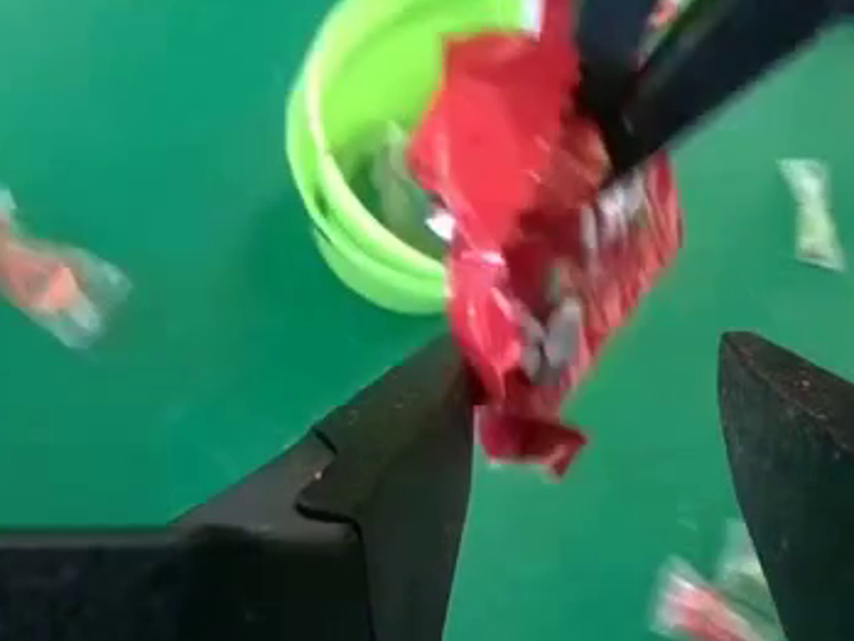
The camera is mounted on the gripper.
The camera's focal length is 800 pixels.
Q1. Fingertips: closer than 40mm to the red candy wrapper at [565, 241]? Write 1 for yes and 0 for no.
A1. 1

